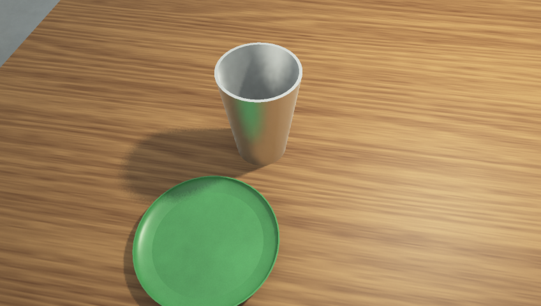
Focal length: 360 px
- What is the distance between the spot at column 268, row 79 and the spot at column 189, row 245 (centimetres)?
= 18.5
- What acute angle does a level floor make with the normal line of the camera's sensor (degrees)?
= 54
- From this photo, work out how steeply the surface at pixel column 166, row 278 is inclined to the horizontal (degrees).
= 0
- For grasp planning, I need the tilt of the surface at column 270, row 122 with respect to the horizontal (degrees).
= 84
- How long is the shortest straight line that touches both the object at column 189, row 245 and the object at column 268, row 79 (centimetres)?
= 2.9
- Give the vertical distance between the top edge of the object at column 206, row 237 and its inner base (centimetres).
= 0.9
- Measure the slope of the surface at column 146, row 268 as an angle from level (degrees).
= 23
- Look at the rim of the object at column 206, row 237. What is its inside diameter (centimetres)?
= 13.6
